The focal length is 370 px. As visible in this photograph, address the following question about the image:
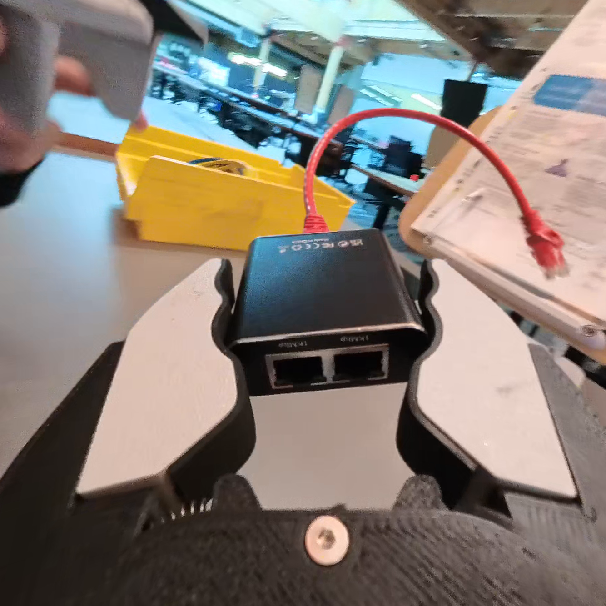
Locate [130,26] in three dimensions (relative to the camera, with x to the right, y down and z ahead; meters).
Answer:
(-0.058, -0.095, 0.125)

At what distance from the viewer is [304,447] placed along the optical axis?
0.248m

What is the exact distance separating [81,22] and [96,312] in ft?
0.744

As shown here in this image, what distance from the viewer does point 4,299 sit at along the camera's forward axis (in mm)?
286

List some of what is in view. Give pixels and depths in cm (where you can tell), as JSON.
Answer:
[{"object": "small black switch", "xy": [315, 298], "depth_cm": 10.5}, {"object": "short red ethernet cord", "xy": [407, 114]}, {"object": "grey table", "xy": [8, 298], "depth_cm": 28.9}]

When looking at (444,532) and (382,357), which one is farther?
(382,357)

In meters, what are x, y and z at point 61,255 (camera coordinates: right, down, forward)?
(-0.227, -0.046, 0.362)

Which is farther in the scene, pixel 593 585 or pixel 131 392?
pixel 131 392

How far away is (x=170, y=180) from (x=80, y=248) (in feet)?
0.374

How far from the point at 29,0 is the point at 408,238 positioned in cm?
42.7

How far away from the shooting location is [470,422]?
0.227 feet

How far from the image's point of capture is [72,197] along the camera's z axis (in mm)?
489

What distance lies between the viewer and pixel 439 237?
0.436 metres

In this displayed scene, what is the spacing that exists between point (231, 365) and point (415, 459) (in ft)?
0.145

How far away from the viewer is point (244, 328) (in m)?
0.098

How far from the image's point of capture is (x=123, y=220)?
0.474 m

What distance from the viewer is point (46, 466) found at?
0.220ft

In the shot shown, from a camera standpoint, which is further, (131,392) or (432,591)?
(131,392)
